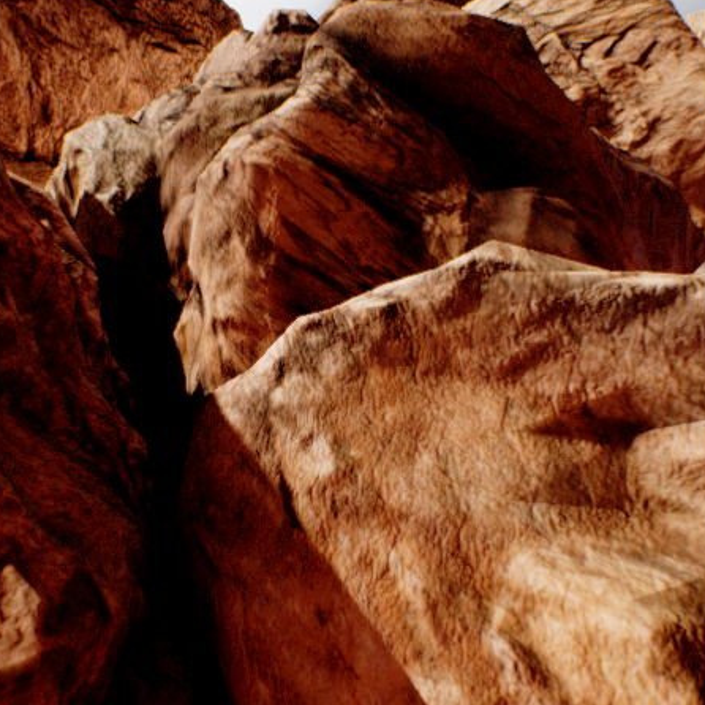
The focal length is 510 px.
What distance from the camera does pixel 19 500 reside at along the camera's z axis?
3503mm

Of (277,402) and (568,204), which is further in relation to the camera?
(568,204)

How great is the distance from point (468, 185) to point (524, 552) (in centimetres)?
749

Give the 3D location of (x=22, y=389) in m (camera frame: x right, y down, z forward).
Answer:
(-3.40, 0.38, 4.83)

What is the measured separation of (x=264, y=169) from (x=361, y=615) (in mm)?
6406

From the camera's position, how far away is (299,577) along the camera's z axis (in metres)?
4.56

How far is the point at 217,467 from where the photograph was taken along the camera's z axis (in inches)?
196

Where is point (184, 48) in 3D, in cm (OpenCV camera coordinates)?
(-1050, -1846, 3191)

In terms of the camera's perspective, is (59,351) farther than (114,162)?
No

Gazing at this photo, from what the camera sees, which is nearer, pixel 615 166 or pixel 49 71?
pixel 615 166

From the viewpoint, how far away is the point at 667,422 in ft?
14.7

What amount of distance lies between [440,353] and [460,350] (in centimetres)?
19

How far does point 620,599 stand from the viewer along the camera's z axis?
396 cm

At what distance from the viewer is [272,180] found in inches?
310

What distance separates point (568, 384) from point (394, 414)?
1.55m

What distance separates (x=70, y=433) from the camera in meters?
5.27

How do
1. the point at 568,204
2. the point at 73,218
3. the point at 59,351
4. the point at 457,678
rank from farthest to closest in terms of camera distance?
the point at 73,218 → the point at 568,204 → the point at 59,351 → the point at 457,678

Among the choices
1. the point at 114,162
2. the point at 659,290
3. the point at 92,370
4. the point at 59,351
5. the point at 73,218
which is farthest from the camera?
the point at 73,218

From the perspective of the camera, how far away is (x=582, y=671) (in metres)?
3.87

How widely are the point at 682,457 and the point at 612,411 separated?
23.5 inches

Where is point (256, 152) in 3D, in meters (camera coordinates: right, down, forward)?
(-1.54, -3.08, 8.12)

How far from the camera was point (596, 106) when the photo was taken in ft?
113

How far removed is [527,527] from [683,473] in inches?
48.6
